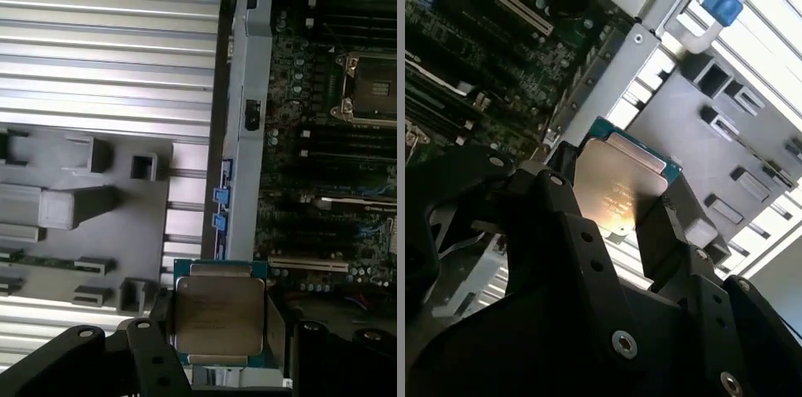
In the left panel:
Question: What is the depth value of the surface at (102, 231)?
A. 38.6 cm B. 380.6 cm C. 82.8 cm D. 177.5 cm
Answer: A.

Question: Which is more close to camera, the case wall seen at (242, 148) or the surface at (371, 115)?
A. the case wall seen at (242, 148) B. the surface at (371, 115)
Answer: A.

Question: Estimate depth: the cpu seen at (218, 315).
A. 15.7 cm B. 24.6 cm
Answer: A.

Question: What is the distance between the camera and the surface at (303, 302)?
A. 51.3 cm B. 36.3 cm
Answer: B.

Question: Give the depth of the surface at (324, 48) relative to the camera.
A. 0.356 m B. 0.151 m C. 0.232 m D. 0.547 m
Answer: A.

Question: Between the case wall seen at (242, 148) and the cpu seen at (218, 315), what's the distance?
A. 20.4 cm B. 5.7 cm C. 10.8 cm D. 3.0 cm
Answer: C.

